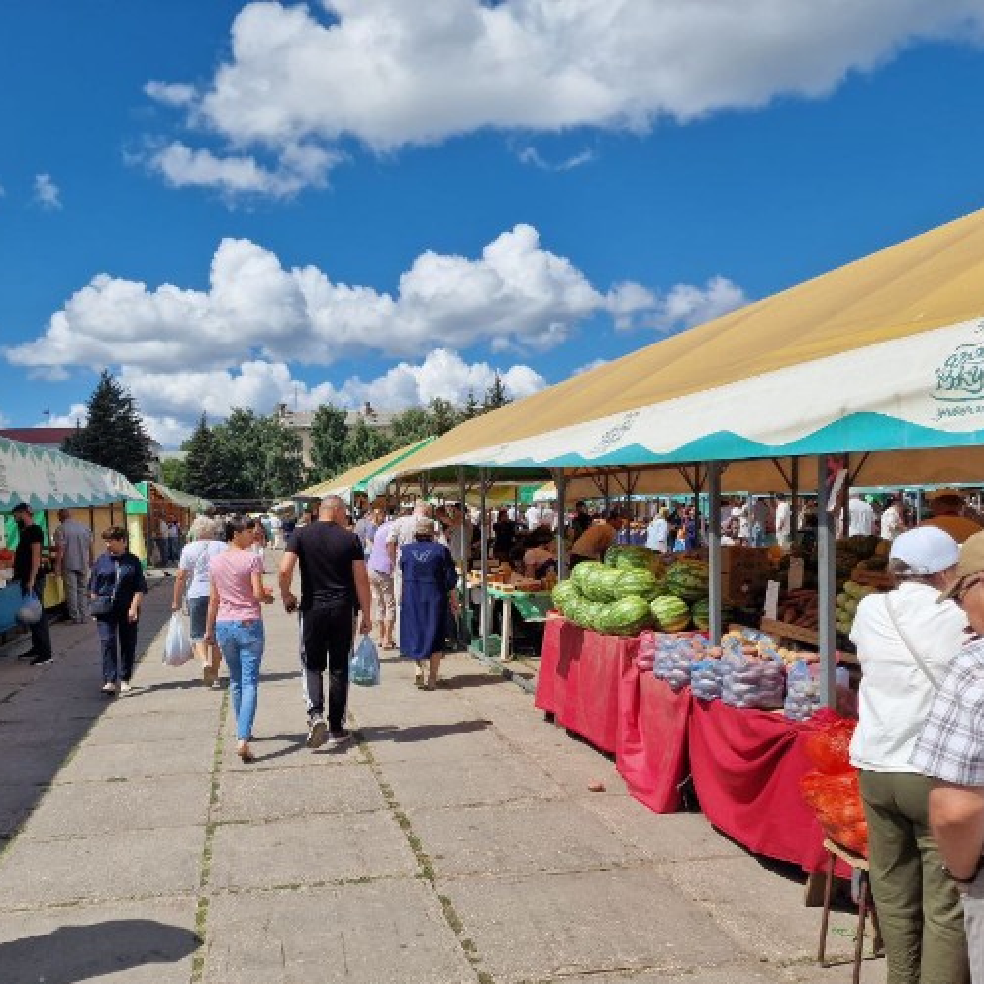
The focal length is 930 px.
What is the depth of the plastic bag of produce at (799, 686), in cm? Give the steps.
Edges: (801, 659), (801, 720)
Physical size: about 29.8 cm
Apparent size = 720 - 659 = 61 px
Depth = focal length * physical size / apparent size = 930 * 29.8 / 61 = 454.3 cm
